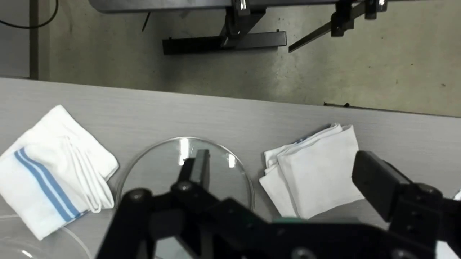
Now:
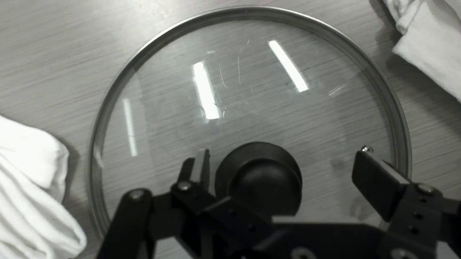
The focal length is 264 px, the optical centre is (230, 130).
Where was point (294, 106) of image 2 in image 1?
[218, 182]
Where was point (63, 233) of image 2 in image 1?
[107, 199]
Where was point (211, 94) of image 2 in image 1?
hidden
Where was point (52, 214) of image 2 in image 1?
[105, 190]
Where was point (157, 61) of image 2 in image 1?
[171, 144]
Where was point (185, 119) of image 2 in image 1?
[172, 170]
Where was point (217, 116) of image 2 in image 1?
hidden
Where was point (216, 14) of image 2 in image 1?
[202, 136]
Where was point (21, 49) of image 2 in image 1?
[118, 118]
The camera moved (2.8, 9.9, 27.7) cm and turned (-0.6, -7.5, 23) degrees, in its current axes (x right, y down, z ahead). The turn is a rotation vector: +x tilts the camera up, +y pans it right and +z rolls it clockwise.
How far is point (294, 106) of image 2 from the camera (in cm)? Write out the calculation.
Match in image 1: (218, 182)
Lens distortion: small
With the camera's turn undone = (218, 182) rotated by (0.6, 7.5, -23) degrees = (273, 173)
Parallax in y = 173 - 106 = 67 px
Pixels from centre = 173 - 130 = 43 px
Depth = (focal length * move down - pixels from centre * move ahead) / parallax = (264 * 9.9 - 43 * 27.7) / 67 = (2613.6 - 1191.1) / 67 = 1422.5 / 67 = 21.2 cm
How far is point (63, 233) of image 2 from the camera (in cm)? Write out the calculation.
Match in image 1: (107, 199)
Lens distortion: small
With the camera's turn undone = (107, 199) rotated by (0.6, 7.5, -23) degrees = (180, 227)
Parallax in x = 180 - 63 = 117 px
Pixels from centre = 180 - 230 = -50 px
Depth = (focal length * move right - pixels from centre * move ahead) / parallax = (264 * 2.8 - (-50) * 27.7) / 117 = (739.2 - (-1385)) / 117 = 2124.2 / 117 = 18.2 cm
